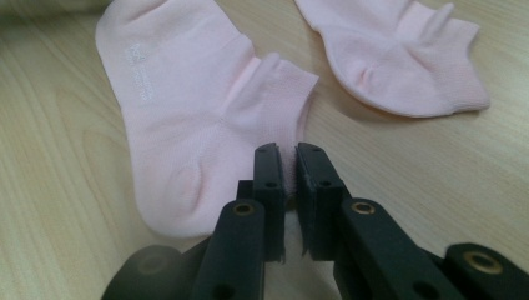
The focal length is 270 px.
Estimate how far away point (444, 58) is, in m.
0.146
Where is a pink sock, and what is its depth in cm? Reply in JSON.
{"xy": [212, 101], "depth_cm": 12.8}
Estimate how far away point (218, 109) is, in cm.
12.3
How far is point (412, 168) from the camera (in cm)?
11.5
